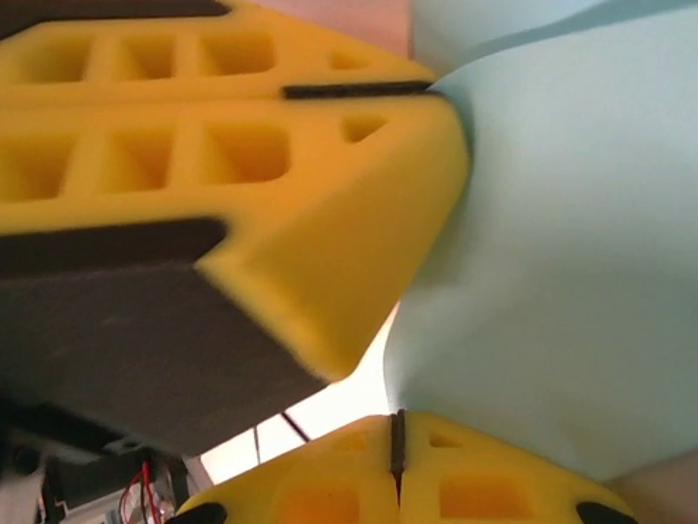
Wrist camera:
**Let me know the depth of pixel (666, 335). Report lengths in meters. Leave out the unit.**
0.061

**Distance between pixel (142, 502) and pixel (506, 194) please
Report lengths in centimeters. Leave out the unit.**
42.0

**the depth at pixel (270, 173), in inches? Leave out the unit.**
2.9

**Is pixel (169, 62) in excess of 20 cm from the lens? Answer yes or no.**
no

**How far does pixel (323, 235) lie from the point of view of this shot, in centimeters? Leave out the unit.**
6.2

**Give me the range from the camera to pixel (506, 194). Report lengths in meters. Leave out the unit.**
0.077

